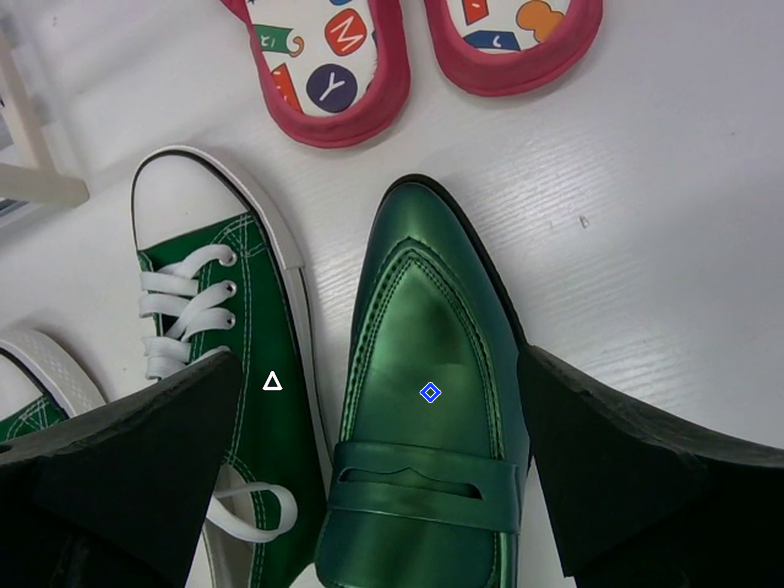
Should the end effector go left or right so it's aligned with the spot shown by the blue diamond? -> Confirmed: right.
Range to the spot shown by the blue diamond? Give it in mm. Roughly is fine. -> 226 millimeters, roughly.
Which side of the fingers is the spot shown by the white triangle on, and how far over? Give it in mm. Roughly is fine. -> Looks like 61 millimeters left.
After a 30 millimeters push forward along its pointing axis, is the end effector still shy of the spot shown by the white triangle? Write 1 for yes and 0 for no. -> 1
